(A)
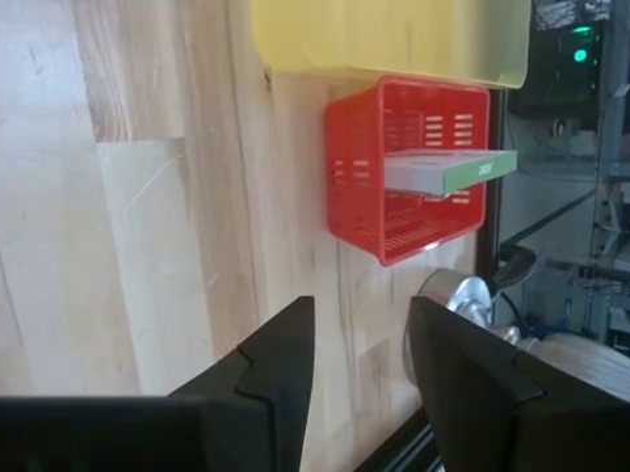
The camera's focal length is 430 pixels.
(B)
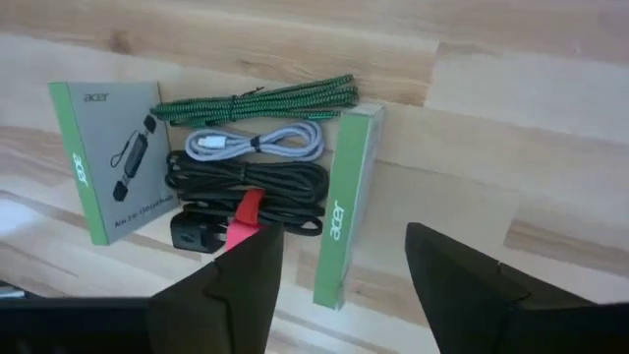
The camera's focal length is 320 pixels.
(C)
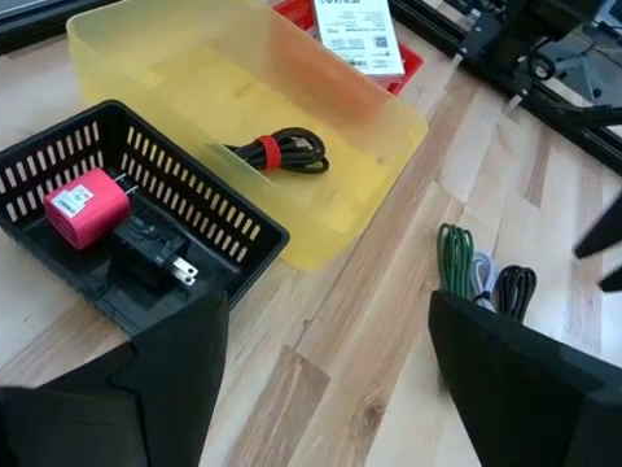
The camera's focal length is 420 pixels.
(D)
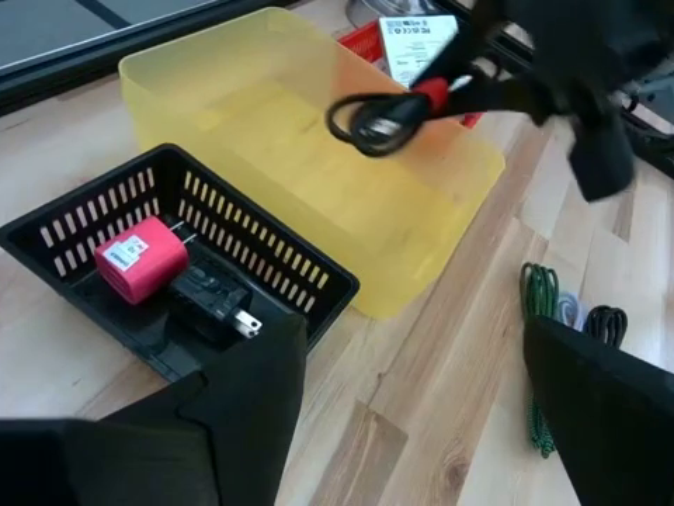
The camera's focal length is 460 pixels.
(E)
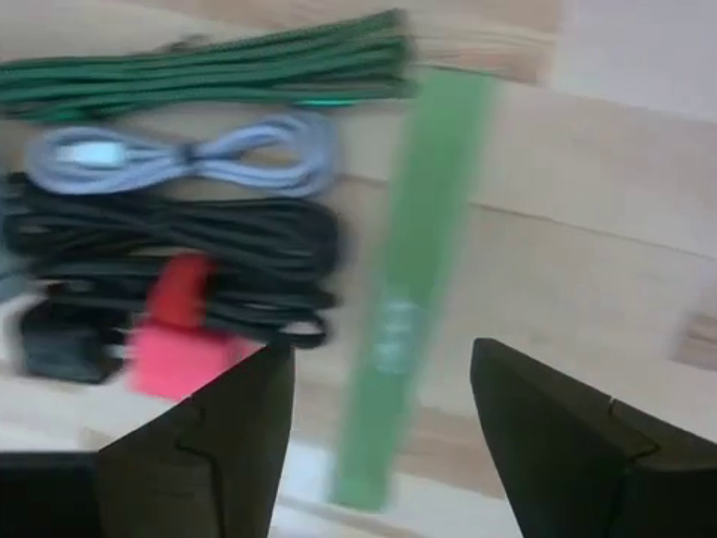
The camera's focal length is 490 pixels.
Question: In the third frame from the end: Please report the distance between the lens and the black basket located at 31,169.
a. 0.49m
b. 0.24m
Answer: b

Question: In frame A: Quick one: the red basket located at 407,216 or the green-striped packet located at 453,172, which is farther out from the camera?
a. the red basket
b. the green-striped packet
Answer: a

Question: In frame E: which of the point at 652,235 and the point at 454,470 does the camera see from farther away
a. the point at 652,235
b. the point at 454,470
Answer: b

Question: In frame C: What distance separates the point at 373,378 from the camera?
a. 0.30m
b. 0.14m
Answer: a

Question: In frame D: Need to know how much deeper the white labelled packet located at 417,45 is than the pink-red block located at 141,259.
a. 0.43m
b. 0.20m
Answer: b

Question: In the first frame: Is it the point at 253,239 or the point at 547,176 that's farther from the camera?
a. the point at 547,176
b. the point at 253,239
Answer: a

